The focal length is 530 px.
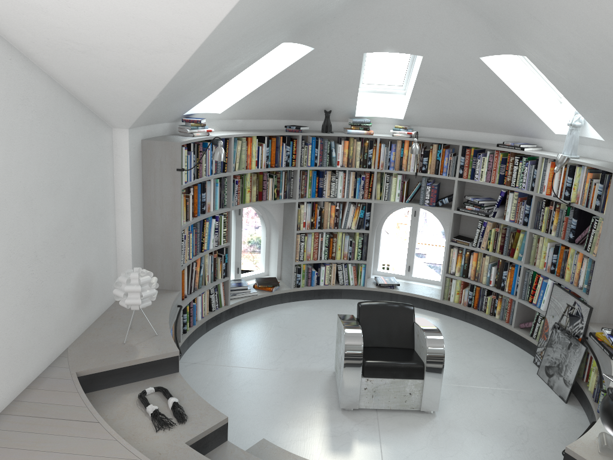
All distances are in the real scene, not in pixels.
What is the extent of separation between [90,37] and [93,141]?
1.34m

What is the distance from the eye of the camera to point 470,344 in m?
5.68

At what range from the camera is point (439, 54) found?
502 cm

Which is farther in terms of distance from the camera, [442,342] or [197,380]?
[197,380]

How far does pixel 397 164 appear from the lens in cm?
624

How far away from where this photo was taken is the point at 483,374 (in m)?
5.09

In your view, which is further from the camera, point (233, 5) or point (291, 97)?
point (291, 97)

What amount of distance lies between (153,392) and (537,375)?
11.9 ft

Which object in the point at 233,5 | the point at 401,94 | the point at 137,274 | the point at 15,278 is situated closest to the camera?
the point at 233,5

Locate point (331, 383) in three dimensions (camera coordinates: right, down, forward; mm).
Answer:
(229, 1526, 4777)

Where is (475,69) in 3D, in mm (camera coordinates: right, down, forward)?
(1596, -1366, 5007)

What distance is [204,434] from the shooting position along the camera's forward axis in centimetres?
324

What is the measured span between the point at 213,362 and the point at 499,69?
3.83 m

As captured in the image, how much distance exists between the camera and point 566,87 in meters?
4.33

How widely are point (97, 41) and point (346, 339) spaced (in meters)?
2.82

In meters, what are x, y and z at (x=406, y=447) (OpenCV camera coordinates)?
(0.75, 1.75, 3.99)

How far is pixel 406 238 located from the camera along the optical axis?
31043 millimetres

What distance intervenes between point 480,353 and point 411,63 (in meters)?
3.14

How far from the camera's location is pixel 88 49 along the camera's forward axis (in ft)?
9.49

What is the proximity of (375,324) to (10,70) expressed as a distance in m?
3.38

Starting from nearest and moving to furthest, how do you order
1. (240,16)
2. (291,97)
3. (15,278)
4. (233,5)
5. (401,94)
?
(233,5), (240,16), (15,278), (291,97), (401,94)

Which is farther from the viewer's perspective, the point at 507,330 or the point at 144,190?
the point at 507,330

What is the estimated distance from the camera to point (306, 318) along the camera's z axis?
6.05m
